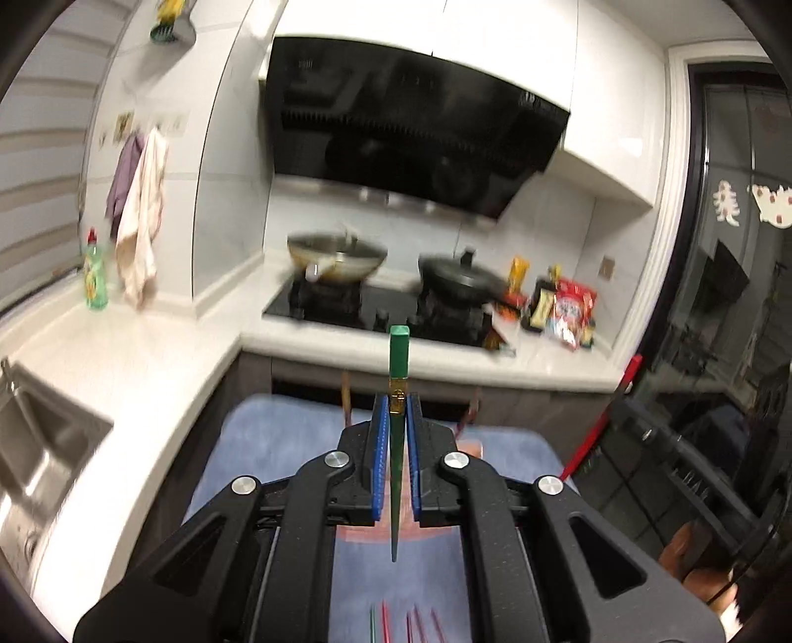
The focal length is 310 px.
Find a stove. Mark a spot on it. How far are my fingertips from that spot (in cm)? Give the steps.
Where the fingertips would meet: at (396, 400), depth ≈ 13.1 cm
Stove: at (364, 306), depth ≈ 97.3 cm
Forward = object depth - fingertip depth = 97.3 - 13.1 = 84.2 cm
Right of the fingertips ≈ -10.4 cm
Down from the fingertips ≈ -8.0 cm
Straight-line distance = √(forward² + right² + down²) = √(84.2² + (-10.4)² + (-8.0)²) = 85.2 cm
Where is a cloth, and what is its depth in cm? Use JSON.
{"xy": [138, 264], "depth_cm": 51.9}
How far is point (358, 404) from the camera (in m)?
0.80
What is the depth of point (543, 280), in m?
1.04
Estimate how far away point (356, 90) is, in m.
0.65
